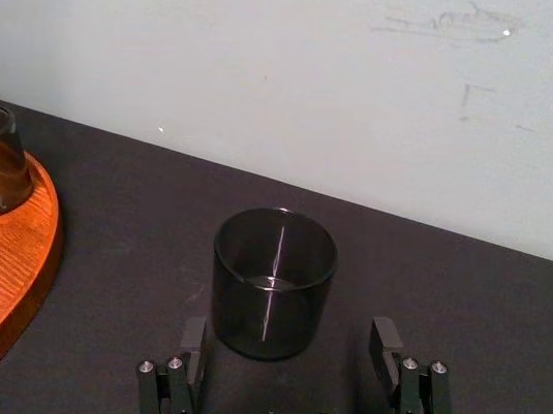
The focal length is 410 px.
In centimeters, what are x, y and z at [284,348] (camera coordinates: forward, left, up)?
(22.4, -0.4, -7.8)

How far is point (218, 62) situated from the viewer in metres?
0.351

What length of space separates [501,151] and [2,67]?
498 mm

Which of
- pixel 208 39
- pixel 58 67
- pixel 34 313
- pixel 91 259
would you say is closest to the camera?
pixel 34 313

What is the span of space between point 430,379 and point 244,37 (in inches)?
11.29

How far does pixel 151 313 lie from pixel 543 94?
1.000 ft

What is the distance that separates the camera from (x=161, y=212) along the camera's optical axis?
326 mm

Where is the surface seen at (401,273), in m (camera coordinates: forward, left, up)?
(0.303, -0.093, -0.049)

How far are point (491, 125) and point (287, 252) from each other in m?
0.187

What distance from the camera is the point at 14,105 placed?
0.452m

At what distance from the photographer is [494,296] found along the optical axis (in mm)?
295

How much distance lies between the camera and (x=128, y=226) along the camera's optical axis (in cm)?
30.7

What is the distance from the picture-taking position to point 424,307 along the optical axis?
10.92 inches

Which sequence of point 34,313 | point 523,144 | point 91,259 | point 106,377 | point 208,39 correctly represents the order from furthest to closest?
point 208,39 → point 523,144 → point 91,259 → point 34,313 → point 106,377

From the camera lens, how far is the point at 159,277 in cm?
26.9

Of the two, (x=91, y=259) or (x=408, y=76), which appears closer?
(x=91, y=259)

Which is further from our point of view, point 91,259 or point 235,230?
point 91,259

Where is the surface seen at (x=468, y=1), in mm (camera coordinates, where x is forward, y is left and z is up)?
(273, -130, 139)

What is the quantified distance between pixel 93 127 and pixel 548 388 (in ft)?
1.467

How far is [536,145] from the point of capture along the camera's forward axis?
0.306 m

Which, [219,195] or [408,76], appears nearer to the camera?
[408,76]

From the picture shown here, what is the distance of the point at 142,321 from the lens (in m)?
0.239

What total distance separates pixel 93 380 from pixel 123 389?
0.66 inches
